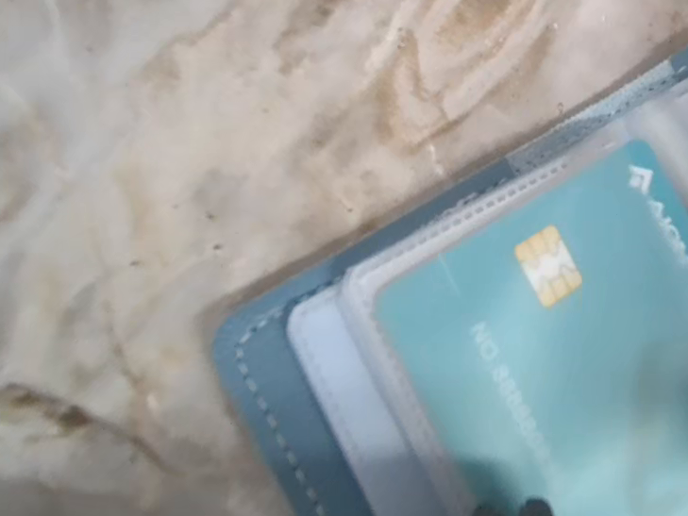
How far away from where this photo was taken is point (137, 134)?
0.112 m

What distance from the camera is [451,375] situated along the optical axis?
0.331 feet

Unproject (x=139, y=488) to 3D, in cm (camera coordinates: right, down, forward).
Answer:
(-2.7, 3.0, 10.5)

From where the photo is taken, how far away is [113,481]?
10.5cm

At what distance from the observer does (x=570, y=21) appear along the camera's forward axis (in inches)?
4.91

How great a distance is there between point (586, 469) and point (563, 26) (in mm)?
81

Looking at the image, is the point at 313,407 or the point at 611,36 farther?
the point at 611,36

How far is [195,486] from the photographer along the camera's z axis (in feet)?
0.348

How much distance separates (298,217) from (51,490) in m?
0.048

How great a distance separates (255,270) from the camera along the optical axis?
4.37 inches

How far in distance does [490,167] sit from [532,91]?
0.019 m

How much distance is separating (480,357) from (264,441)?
34 mm

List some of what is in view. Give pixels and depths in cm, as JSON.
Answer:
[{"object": "card holder", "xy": [264, 372], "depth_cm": 10.5}]

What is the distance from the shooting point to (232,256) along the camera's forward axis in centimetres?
11.1

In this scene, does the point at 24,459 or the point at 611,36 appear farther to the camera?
the point at 611,36

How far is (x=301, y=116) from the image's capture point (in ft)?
0.378

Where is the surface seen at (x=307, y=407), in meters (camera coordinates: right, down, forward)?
(-0.004, 0.021, 0.104)
